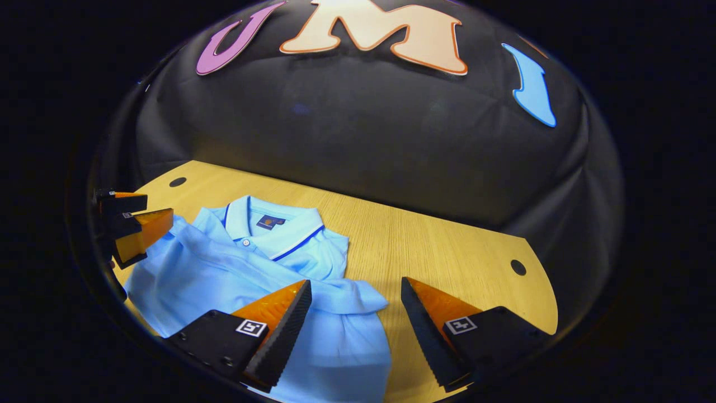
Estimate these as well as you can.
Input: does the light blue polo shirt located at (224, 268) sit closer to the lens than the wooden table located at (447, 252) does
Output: Yep
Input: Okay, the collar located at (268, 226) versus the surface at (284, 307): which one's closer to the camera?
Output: The surface at (284, 307)
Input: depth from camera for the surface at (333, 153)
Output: 33.7 cm
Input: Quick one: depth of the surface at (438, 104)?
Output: 24.5 cm
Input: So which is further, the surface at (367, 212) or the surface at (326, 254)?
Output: The surface at (367, 212)
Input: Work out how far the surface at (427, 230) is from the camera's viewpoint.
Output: 31.8 cm
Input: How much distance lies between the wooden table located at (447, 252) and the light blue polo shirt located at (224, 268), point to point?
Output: 33.4 cm
